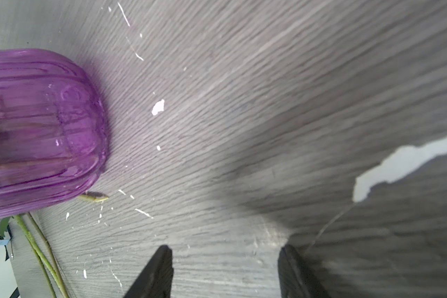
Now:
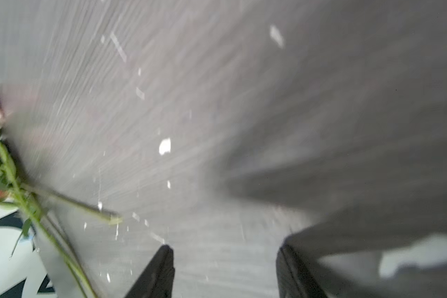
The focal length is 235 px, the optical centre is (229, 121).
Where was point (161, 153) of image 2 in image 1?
[154, 113]
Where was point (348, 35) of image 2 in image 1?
out of view
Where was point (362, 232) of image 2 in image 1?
[337, 156]
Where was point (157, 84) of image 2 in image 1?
[156, 44]
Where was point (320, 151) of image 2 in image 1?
[300, 82]
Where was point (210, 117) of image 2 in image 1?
[203, 67]
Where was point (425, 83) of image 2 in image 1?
[387, 0]
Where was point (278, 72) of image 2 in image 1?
[265, 12]
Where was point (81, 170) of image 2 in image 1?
hidden
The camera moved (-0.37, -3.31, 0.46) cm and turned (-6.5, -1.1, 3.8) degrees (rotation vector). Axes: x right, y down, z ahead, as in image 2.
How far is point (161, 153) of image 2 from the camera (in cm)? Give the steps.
Match in image 1: (154, 113)
Lens distortion: small
Corrected for the turn = (154, 113) rotated by (6.5, 1.1, -3.8) degrees = (157, 91)
Parallax in y = 91 - 153 = -62 px
Pixels from centre = 91 - 121 = -30 px
Depth = (focal length * move down - pixels from centre * move ahead) / parallax = (235 * (-3.31) - (-30) * 0.46) / (-62) = (-777.85 - (-13.8)) / (-62) = -764.05 / (-62) = 12.3 cm
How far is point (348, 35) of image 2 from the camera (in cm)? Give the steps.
Match in image 1: out of view, so can't triangulate
Depth by eye ≈ 6.2 cm
